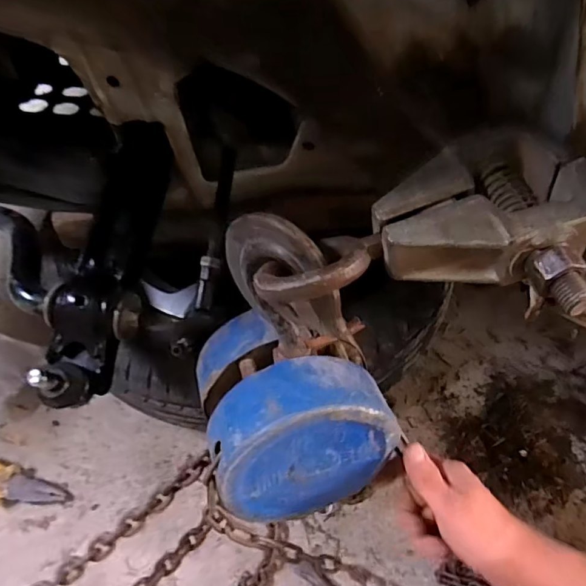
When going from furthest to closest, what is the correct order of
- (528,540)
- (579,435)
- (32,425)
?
(32,425)
(579,435)
(528,540)

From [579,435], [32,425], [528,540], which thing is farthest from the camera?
[32,425]

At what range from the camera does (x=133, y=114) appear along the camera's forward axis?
52.9cm

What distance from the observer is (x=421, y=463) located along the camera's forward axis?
367 mm

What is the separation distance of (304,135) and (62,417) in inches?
21.34

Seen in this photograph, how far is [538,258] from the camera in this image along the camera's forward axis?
0.864ft

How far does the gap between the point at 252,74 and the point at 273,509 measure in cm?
39.4

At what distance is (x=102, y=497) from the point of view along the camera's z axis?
26.98 inches

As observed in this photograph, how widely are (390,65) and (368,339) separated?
11.51 inches

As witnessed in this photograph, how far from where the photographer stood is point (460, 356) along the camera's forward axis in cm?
73.6

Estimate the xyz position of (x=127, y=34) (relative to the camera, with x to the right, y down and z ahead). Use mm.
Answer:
(-133, -220, 465)

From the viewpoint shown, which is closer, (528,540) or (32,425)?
(528,540)

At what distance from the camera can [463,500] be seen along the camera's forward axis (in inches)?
13.47

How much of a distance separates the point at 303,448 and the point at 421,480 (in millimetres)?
100

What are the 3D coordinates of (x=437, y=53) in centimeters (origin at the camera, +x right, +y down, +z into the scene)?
(12.0, -19.1, 38.5)

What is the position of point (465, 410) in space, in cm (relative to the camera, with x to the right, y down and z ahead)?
(26.0, 17.6, 67.6)

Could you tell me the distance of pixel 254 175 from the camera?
585 millimetres

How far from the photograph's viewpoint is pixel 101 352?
50.0cm

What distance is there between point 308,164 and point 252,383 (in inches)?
12.14

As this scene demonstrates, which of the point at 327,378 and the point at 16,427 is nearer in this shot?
the point at 327,378

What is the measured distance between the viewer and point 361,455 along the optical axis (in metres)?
0.367

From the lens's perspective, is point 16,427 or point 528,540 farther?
point 16,427

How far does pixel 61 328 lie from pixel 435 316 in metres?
0.434
